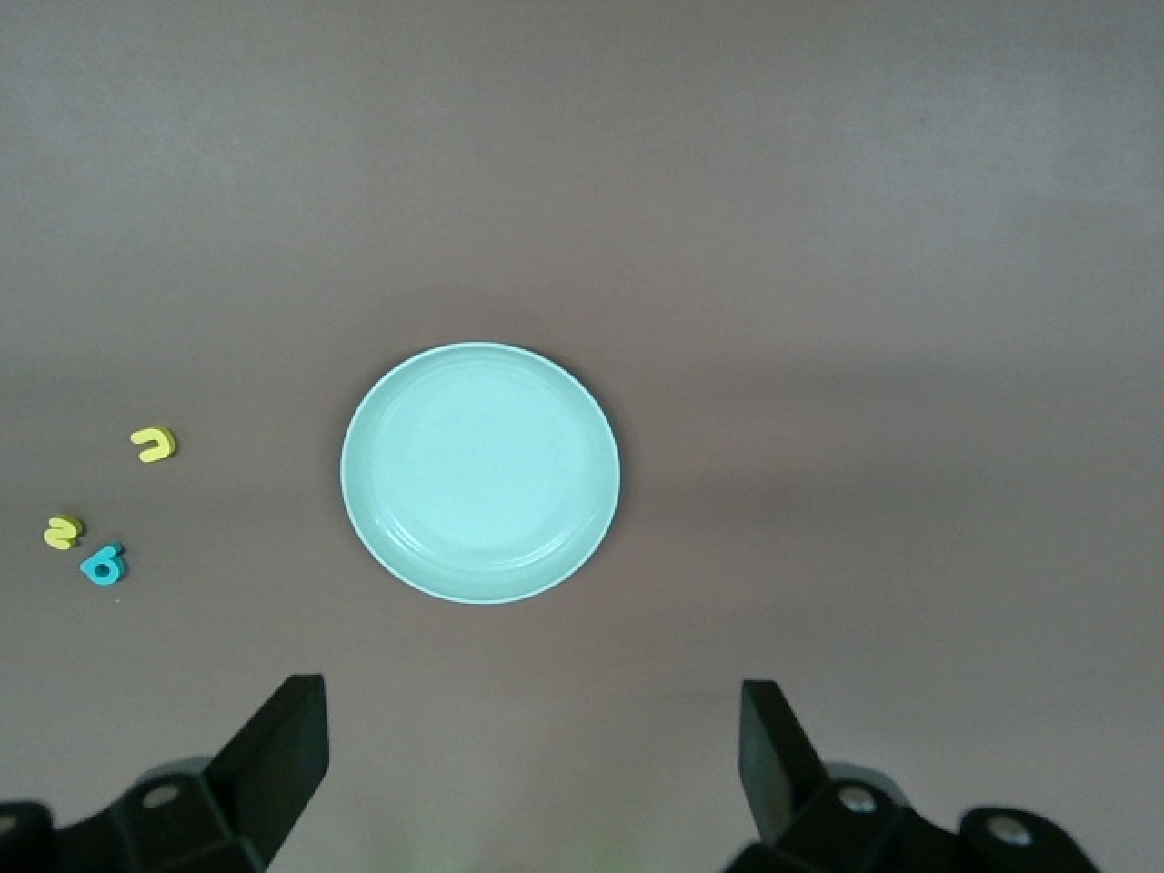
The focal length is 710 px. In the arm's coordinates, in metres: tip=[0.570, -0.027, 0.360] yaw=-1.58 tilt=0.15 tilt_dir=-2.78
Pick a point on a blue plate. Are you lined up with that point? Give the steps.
Blue plate: pixel (479, 464)
Where the gripper would land: (538, 395)
Gap right in the image ≈ -0.046 m
Gap up in the image ≈ -0.051 m
Image right, in the arm's axes = (cos(yaw), sin(yaw)) = (cos(-1.58), sin(-1.58)) = (-0.009, -1.000)
Image up, in the arm's axes = (-sin(yaw), cos(yaw)) = (1.000, -0.009)
Move = gap right × image right + gap up × image up = -0.046 × (-0.009, -1.000) + (-0.051) × (1.000, -0.009) = (-0.051, 0.046) m
Target = tip + move = (0.570, -0.027) + (-0.051, 0.046) = (0.519, 0.019) m
Distance to move = √((-0.051)² + 0.046²) = 0.069 m
Lined up (within 0.02 m)? 0.069 ≥ 0.02, so no
